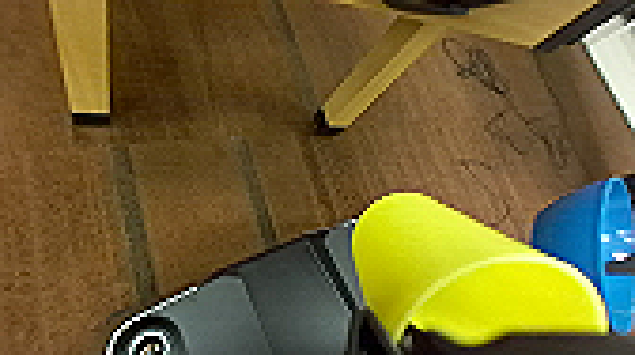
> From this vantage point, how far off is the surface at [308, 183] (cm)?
107.3 centimetres
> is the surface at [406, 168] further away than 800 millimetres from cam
yes
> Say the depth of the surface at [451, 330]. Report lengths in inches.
6.1 inches
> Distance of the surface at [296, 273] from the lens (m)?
0.719 metres
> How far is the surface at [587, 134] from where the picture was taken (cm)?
214.0 centimetres
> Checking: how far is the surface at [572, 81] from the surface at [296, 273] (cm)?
257.8 centimetres
